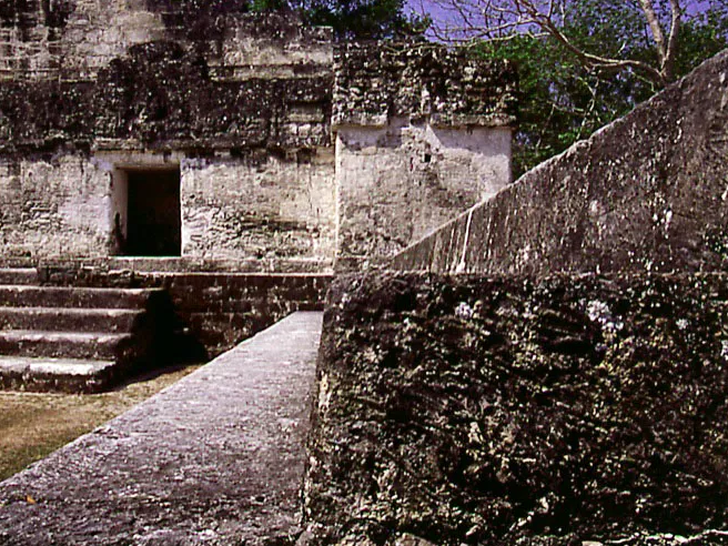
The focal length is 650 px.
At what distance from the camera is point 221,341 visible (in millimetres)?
6700

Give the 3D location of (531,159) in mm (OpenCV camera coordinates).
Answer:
(3653, -2494, 14449)

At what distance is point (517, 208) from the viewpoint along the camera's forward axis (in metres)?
1.86

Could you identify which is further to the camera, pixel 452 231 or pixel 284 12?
pixel 284 12

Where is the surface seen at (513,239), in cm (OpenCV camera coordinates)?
(42, -9, 184)

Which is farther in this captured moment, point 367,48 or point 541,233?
point 367,48

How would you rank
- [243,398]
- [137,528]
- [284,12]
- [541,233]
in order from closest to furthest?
[137,528], [541,233], [243,398], [284,12]

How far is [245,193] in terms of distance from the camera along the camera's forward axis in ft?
25.4

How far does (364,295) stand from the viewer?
34.2 inches

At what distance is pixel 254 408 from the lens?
1909 mm

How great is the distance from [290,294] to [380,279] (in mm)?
5802

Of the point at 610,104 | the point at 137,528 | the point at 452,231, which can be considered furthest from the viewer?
the point at 610,104

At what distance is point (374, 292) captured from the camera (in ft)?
2.84

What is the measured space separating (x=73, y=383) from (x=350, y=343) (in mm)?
4944

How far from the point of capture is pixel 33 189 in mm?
7915

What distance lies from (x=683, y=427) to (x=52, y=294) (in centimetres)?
673

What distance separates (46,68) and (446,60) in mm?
8093

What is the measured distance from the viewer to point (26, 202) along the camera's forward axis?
7.94m

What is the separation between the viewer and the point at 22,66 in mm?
11422

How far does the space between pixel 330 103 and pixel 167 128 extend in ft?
6.46

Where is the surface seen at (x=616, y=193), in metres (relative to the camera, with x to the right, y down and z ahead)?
(0.48, -0.15, 1.25)

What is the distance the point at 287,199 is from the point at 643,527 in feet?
23.6

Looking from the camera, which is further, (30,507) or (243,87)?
(243,87)
